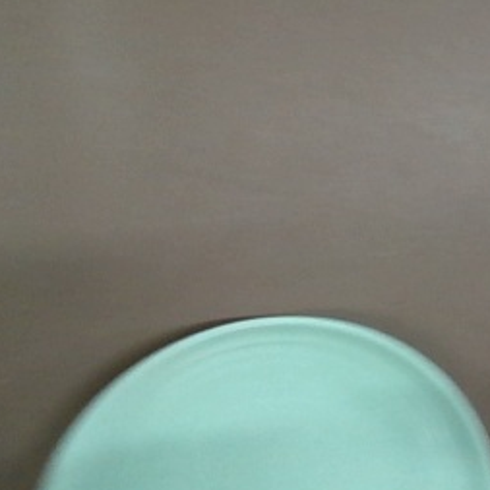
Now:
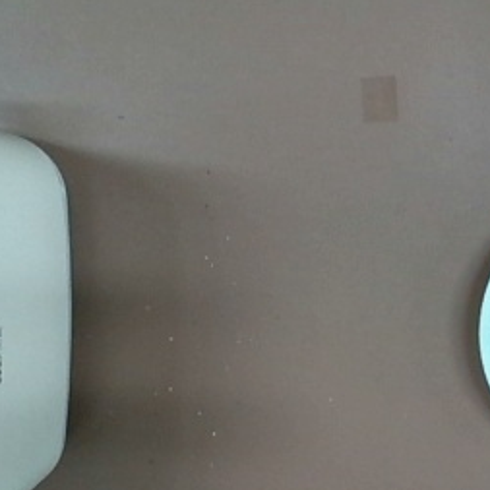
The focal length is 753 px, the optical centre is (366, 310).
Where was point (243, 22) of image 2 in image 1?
out of view
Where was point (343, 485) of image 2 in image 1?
out of view
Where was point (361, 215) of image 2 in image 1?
out of view
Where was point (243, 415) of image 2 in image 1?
out of view
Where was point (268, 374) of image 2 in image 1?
out of view
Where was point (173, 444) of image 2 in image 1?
out of view
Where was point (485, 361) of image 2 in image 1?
out of view
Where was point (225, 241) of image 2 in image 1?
out of view
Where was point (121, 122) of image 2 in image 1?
out of view
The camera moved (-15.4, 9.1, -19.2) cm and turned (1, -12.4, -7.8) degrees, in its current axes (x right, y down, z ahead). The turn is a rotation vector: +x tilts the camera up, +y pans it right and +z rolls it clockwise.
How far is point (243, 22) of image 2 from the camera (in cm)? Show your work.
Match in image 1: out of view, so can't triangulate
Depth ≈ 50.4 cm
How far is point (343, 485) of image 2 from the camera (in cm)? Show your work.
Match in image 1: out of view, so can't triangulate
Depth ≈ 55.6 cm
